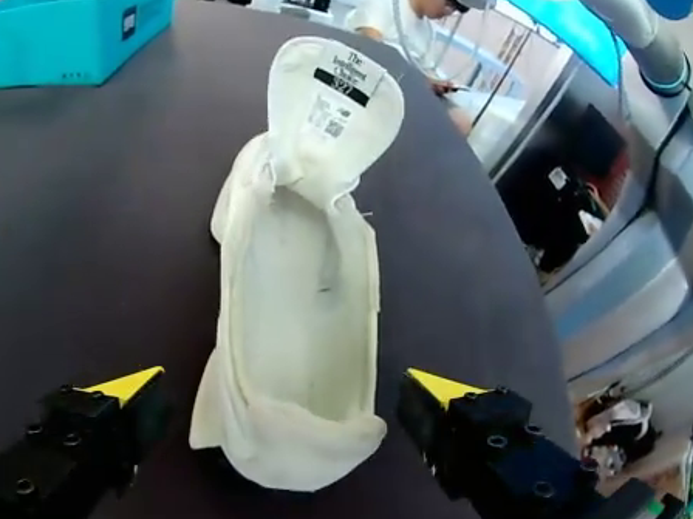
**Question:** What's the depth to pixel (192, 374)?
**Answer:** Estimated at 18.9 centimeters.

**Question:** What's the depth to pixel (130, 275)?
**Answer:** Estimated at 20.4 centimeters.

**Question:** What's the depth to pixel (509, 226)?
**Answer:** Estimated at 47.4 centimeters.

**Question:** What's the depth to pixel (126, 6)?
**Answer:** Estimated at 28.1 centimeters.

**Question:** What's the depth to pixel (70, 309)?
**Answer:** Estimated at 16.8 centimeters.

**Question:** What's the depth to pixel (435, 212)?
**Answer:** Estimated at 40.4 centimeters.

